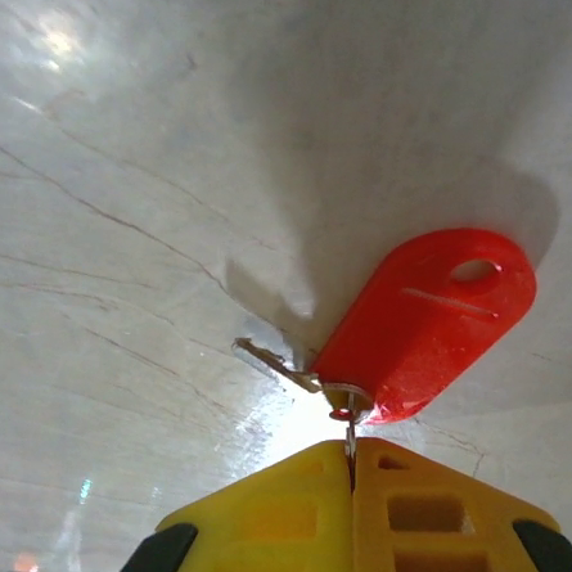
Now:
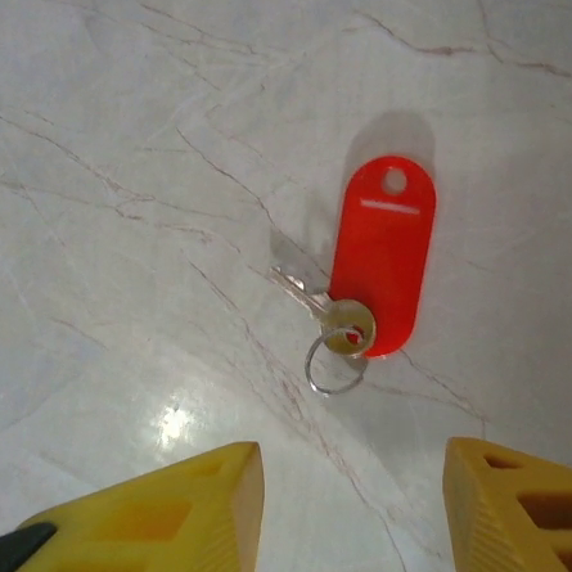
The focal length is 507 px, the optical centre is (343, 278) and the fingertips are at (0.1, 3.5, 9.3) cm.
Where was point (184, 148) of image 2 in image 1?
[16, 172]
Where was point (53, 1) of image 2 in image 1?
out of view
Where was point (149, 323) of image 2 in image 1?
[39, 380]
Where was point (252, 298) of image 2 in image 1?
[202, 368]
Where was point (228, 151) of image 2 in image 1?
[119, 187]
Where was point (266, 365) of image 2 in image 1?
[226, 417]
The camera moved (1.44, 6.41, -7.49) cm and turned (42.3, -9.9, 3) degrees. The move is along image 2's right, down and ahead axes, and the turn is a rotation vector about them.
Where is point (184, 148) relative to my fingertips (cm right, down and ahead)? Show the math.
Match in image 1: (16, 172)
Lens distortion: small
Corrected for the turn = (16, 172) rotated by (-42.3, 9.9, -3) degrees = (101, 586)
Disparity in y = 586 - 148 = 438 px
Pixels from centre = 586 - 278 = 308 px
Depth = (focal length × move down - pixels from centre × move ahead) / disparity = (507 × 6.41 - 308 × (-7.49)) / 438 = (3249.87 - (-2306.92)) / 438 = 5556.79 / 438 = 12.7 cm
Right of the camera = (x - centre x) × depth / focal length = (184 - 343) × 12.7 / 507 = -4.0 cm
Down from the camera = (y - centre y) × depth / focal length = (148 - 278) × 12.7 / 507 = -3.3 cm
From the fingertips = (right, down, depth) - fingertips = (-4.0, -3.3, 12.7) - (0.1, 3.5, 9.3) = (-4.1, -6.8, 3.4) cm
Between the fingers? no
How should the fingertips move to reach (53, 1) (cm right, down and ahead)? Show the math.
Match in image 1: out of view, so can't triangulate
Estimated depth ≈ 12.7 cm
Right of the camera = (x - centre x) × depth / focal length = (53 - 343) × 12.7 / 507 = -7.3 cm
Down from the camera = (y - centre y) × depth / focal length = (1 - 278) × 12.7 / 507 = -6.9 cm
From the fingertips = (right, down, depth) - fingertips = (-7.3, -6.9, 12.7) - (0.1, 3.5, 9.3) = (-7.4, -10.4, 3.4) cm
Between the fingers? no
